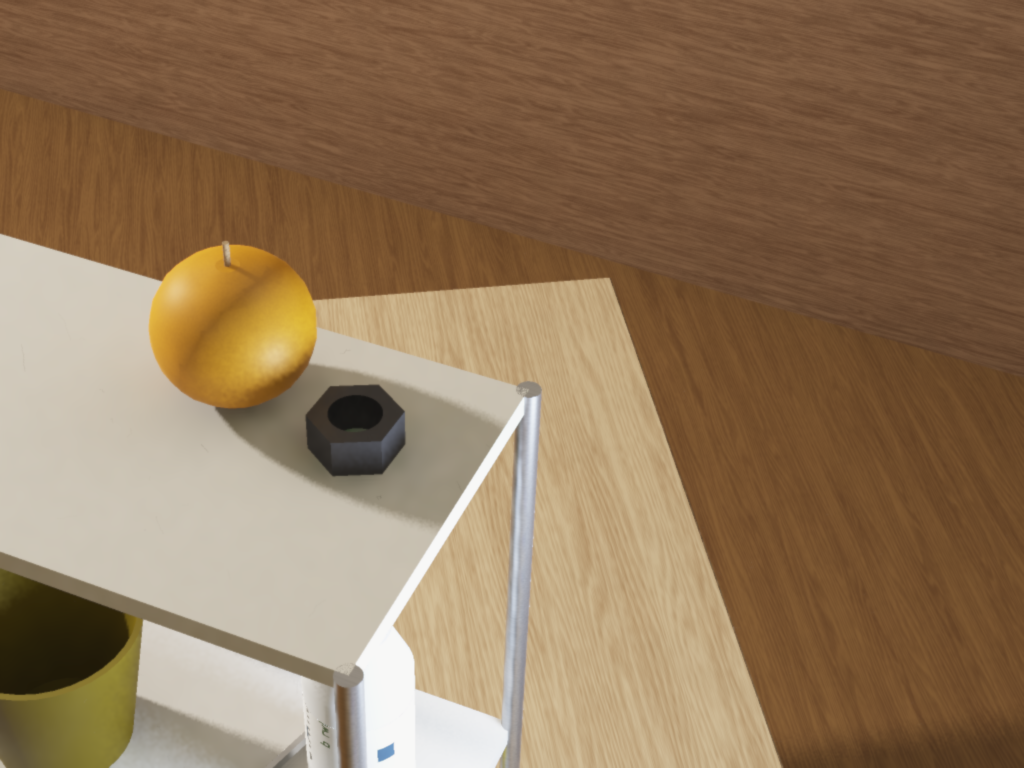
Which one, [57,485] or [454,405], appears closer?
[57,485]

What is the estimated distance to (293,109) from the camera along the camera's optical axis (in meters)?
3.269

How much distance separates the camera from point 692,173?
117.12 inches

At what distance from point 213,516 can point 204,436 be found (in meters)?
0.043

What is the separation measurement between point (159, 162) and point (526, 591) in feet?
9.181

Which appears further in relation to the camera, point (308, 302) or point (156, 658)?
point (156, 658)

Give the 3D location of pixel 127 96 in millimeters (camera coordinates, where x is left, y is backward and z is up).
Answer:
(795, -3433, 595)

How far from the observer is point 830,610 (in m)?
2.511

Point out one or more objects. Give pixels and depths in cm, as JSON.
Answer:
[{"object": "nut", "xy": [354, 414], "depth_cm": 63.2}]

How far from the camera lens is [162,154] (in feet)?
11.155

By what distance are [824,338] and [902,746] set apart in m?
0.907

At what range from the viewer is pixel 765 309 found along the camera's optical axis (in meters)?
3.071

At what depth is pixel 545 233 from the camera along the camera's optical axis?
10.485ft

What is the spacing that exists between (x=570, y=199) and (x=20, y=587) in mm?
2418

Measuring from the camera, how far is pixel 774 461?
9.050 ft

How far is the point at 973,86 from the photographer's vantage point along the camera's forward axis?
8.713 ft

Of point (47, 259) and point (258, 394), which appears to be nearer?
point (258, 394)

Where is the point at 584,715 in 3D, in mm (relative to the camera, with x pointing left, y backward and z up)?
(-59, -1341, -268)
